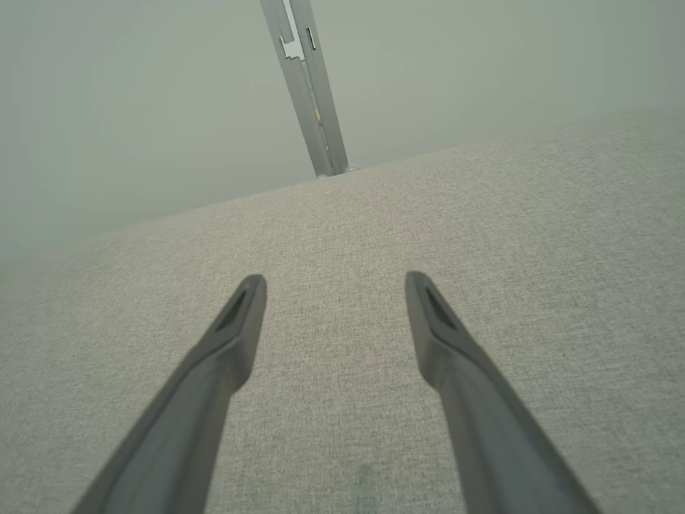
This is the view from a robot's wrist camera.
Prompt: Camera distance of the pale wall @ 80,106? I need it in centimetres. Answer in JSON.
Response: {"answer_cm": 63.3}

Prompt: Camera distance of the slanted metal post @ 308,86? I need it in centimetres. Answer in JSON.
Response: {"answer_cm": 64.5}

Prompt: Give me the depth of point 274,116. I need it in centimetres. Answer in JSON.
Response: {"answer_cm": 66.8}

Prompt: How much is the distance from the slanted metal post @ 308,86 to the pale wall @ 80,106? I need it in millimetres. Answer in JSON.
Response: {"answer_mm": 438}

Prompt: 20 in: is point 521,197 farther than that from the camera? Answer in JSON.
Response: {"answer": false}

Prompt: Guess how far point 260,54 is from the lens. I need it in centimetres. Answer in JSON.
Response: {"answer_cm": 60.4}

